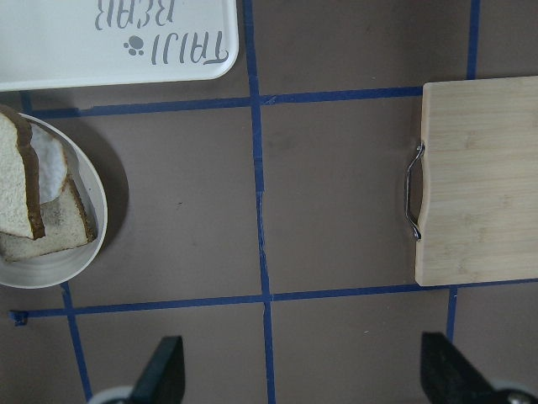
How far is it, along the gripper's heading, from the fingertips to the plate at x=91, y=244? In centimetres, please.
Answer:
28.4
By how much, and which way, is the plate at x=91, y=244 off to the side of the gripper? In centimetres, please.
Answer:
21.7 to the left
